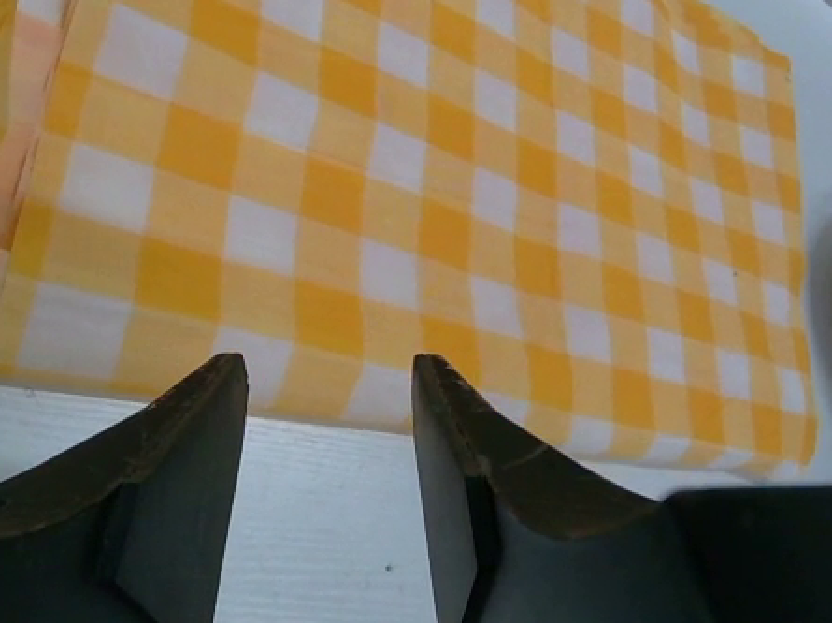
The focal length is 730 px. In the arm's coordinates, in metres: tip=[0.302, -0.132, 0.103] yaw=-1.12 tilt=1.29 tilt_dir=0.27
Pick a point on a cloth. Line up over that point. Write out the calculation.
Cloth: pixel (372, 113)
Going straight down, the gripper lands at: (195, 427)
Offset right in the picture ≈ 0.061 m
Offset up in the picture ≈ 0.129 m
Picture right, in the arm's axes = (cos(yaw), sin(yaw)) = (cos(-1.12), sin(-1.12)) = (0.436, -0.900)
Picture up, in the arm's axes = (-sin(yaw), cos(yaw)) = (0.900, 0.436)
Move = offset right * picture right + offset up * picture up = 0.061 * (0.436, -0.900) + 0.129 * (0.900, 0.436) = (0.143, 0.001) m
Goal = tip + move = (0.302, -0.132) + (0.143, 0.001) = (0.445, -0.131) m
Distance to move = sqrt(0.143^2 + 0.001^2) = 0.143 m
Lined up before the move (within 0.02 m)? 0.143 >= 0.02, so no
